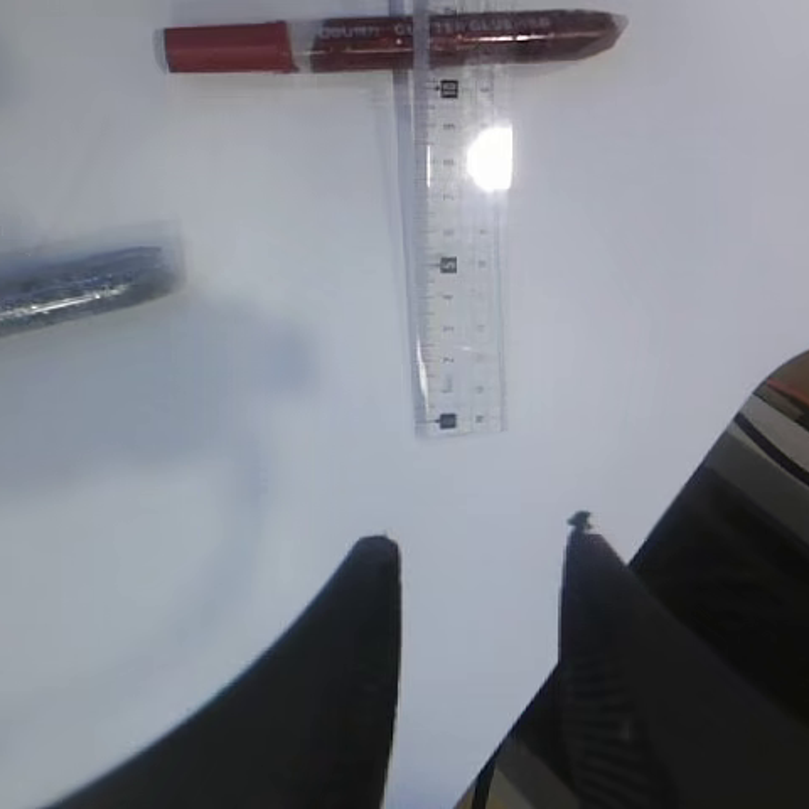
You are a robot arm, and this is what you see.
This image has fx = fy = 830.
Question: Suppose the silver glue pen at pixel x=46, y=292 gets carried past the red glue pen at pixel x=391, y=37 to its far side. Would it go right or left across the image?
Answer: right

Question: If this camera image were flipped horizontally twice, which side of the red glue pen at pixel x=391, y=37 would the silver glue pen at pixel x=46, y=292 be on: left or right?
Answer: left

